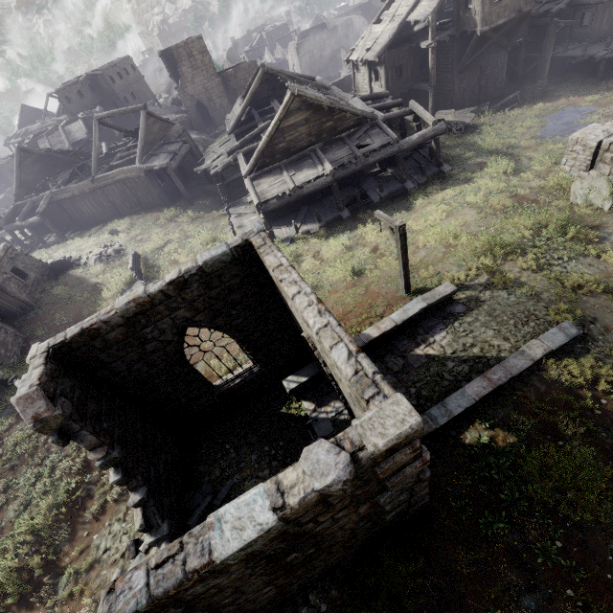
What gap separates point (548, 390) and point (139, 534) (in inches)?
453

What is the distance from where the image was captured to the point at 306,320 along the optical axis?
5.20 meters

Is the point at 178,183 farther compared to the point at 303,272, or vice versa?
the point at 178,183

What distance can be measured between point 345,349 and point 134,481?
656 cm

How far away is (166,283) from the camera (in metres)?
7.21

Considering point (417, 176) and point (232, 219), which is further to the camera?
point (232, 219)

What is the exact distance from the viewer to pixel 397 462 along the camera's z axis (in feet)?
12.6

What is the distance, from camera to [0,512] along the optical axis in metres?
9.67

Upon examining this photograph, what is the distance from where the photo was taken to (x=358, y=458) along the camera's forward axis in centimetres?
352

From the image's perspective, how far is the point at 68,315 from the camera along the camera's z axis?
16.6 meters

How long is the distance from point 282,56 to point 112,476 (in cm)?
8062

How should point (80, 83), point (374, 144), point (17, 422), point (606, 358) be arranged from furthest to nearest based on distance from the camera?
1. point (80, 83)
2. point (374, 144)
3. point (17, 422)
4. point (606, 358)

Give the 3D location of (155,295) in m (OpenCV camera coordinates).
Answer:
(-3.55, -0.26, 7.22)

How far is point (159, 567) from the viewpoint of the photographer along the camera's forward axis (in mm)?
3375

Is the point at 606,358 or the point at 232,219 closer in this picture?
the point at 606,358

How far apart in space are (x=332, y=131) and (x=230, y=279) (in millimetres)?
14560

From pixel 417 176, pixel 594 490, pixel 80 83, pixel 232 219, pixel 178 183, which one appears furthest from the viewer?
pixel 80 83

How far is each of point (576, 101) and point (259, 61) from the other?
23.5 m

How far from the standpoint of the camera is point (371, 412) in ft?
12.4

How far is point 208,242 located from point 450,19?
27503mm

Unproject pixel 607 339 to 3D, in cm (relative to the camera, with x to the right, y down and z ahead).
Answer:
(821, 90, 835)

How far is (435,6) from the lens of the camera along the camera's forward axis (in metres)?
21.4

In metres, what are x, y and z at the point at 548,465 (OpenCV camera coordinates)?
(5.13, 3.36, 6.50)
